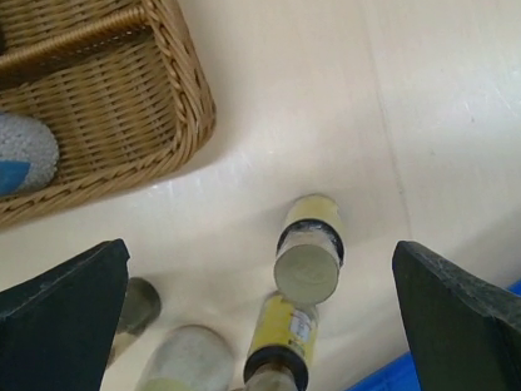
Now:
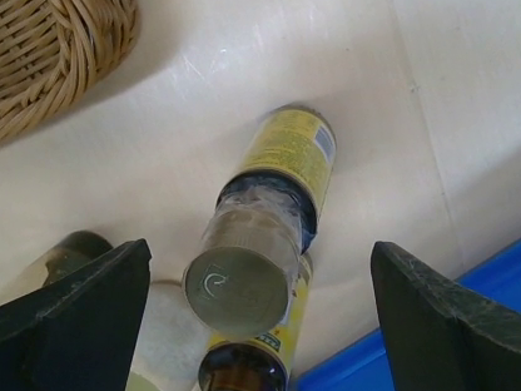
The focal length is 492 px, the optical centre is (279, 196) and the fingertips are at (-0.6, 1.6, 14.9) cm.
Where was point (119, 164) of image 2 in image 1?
[178, 227]
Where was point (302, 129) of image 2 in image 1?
[328, 205]
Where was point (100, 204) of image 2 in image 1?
[156, 257]
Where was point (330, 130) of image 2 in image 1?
[342, 213]
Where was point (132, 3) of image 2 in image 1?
[213, 113]
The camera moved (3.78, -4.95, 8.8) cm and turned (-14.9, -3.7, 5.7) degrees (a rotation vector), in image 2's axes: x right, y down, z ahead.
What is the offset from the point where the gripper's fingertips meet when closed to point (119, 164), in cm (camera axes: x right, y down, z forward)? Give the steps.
Match in image 1: (178, 227)
Lens distortion: small
With the camera's turn undone = (178, 227) rotated by (14.9, 3.7, -5.7) degrees = (207, 107)
Parallax in x = 207 - 119 = 88 px
Pixels from centre = 207 - 279 = -72 px
Depth = (focal length * move right - pixels from centre * move ahead) / parallax = (492 * 3.78 - (-72) * 8.8) / 88 = (1859.76 - (-633.6)) / 88 = 2493.36 / 88 = 28.3 cm
Right of the camera = (x - centre x) * depth / focal length = (119 - 279) * 28.3 / 492 = -9.2 cm
Down from the camera = (y - centre y) * depth / focal length = (164 - 196) * 28.3 / 492 = -1.8 cm
Offset = (right, down, depth) - fingertips = (-9.2, -1.8, 28.3) - (-0.6, 1.6, 14.9) = (-8.6, -3.4, 13.4) cm
If I closed now, would that point be between the fingertips? no
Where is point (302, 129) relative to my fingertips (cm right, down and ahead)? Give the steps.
Match in image 1: (328, 205)
Lens distortion: small
With the camera's turn undone = (328, 205) rotated by (14.9, 3.7, -5.7) degrees = (357, 68)
Parallax in y = 68 - 129 = -61 px
Pixels from centre = 68 - 196 = -128 px
Depth = (focal length * move down - pixels from centre * move ahead) / parallax = (492 * (-4.95) - (-128) * 8.8) / (-61) = (-2435.4 - (-1126.4)) / (-61) = -1309 / (-61) = 21.5 cm
Right of the camera = (x - centre x) * depth / focal length = (302 - 279) * 21.5 / 492 = 1.0 cm
Down from the camera = (y - centre y) * depth / focal length = (129 - 196) * 21.5 / 492 = -2.9 cm
Offset = (right, down, depth) - fingertips = (1.0, -2.9, 21.5) - (-0.6, 1.6, 14.9) = (1.6, -4.5, 6.6) cm
If I closed now, would that point be between the fingertips? no
